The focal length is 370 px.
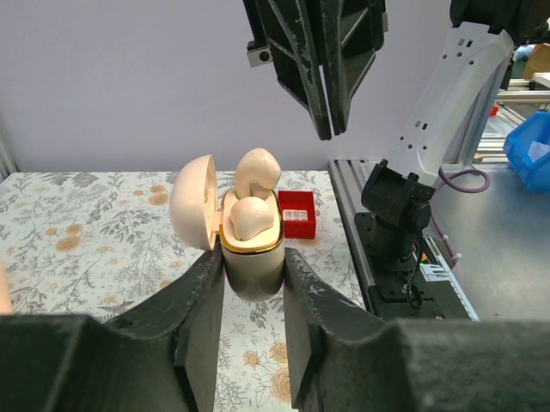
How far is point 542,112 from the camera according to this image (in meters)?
0.787

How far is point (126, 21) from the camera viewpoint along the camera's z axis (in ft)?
2.204

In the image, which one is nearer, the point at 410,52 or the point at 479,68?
the point at 479,68

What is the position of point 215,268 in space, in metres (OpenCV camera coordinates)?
(-0.019, 0.019, 0.115)

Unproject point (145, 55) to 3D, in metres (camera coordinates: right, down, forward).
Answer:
(-0.252, -0.293, 0.707)

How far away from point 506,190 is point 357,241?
0.367 metres

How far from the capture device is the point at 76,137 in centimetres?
79.1

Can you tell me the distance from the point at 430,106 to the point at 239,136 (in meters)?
0.437

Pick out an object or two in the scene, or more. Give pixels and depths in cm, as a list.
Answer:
- cream charging case [254, 262]: 12.2 cm

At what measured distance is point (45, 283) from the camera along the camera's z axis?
0.528 metres

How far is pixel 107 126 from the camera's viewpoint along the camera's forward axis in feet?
2.563

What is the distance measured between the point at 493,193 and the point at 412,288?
35.2 cm

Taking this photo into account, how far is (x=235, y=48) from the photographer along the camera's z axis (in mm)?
711

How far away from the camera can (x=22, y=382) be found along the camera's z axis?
0.029 metres

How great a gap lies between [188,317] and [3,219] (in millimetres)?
754

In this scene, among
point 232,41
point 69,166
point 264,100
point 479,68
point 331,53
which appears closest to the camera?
point 331,53

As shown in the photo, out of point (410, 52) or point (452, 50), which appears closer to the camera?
point (452, 50)

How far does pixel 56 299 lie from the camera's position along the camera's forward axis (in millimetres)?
504
